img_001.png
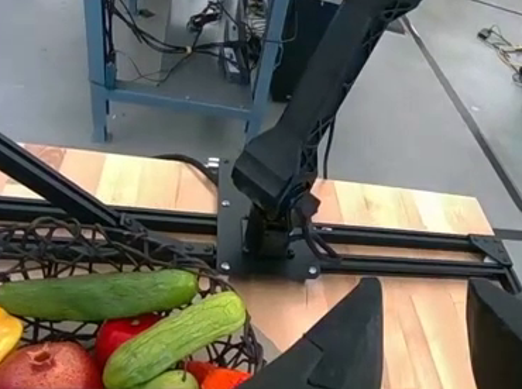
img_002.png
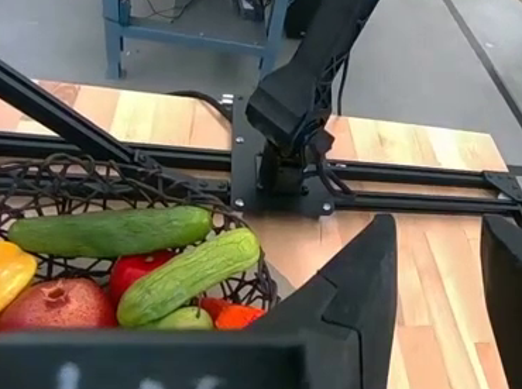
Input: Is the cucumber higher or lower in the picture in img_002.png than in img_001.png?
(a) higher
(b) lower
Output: (a)
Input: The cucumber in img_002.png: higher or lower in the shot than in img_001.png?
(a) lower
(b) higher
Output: (b)
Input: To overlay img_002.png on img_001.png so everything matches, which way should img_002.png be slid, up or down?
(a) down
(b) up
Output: (a)
